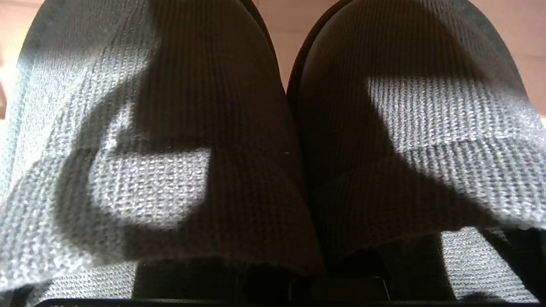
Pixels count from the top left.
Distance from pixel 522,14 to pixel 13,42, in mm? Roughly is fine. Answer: 572 mm
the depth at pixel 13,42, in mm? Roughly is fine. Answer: 296 mm
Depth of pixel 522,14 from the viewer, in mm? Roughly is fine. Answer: 314 mm
